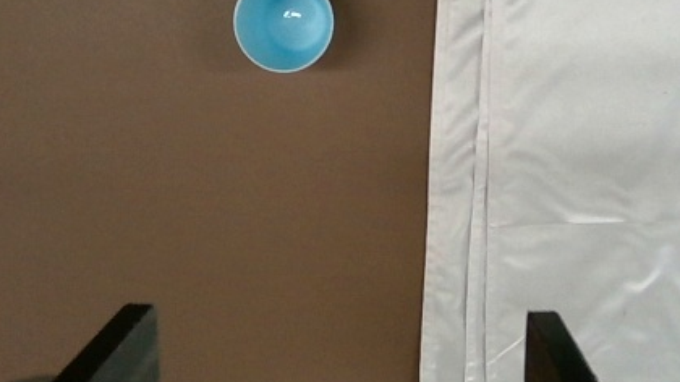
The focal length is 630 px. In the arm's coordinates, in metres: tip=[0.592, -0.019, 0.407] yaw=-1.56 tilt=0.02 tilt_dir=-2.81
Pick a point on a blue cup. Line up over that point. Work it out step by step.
Blue cup: pixel (285, 21)
Going straight down, the gripper lands at: (369, 124)
Offset right in the image ~ -0.070 m
Offset up in the image ~ 0.094 m
Image right, in the arm's axes = (cos(yaw), sin(yaw)) = (cos(-1.56), sin(-1.56)) = (0.011, -1.000)
Image up, in the arm's axes = (-sin(yaw), cos(yaw)) = (1.000, 0.011)
Move = offset right * image right + offset up * image up = -0.070 * (0.011, -1.000) + 0.094 * (1.000, 0.011) = (0.093, 0.071) m
Target = tip + move = (0.592, -0.019) + (0.093, 0.071) = (0.685, 0.052) m
Length of the move = sqrt(0.093**2 + 0.071**2) = 0.117 m
Already lined up (within 0.02 m)? 0.117 >= 0.02, so no
